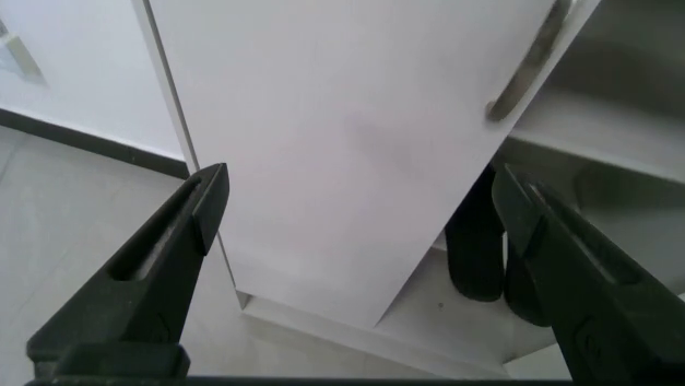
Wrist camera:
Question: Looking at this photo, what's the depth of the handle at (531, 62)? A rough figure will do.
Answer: Around 22 centimeters.

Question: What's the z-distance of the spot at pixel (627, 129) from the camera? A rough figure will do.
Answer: Around 41 centimeters.

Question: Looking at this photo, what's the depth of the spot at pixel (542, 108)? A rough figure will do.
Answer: Around 40 centimeters.

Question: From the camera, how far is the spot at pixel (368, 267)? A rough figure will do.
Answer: Around 50 centimeters.

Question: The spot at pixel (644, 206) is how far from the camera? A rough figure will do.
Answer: Around 46 centimeters.

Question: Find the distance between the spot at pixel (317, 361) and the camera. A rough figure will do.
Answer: Around 79 centimeters.

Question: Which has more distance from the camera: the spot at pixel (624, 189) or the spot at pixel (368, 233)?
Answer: The spot at pixel (624, 189).

